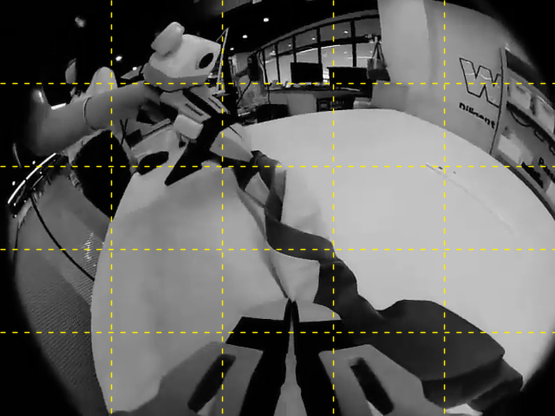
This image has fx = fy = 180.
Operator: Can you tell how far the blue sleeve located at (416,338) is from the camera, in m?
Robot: 0.079 meters.
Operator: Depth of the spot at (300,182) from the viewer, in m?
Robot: 0.155 meters.
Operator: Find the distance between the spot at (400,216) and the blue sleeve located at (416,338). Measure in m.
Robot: 0.132 meters.
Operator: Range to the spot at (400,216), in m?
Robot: 0.175 meters.
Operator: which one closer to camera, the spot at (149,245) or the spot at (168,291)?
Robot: The spot at (168,291).
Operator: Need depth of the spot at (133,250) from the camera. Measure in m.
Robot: 0.168 meters.
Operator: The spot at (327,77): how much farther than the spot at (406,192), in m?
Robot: 2.842 meters.
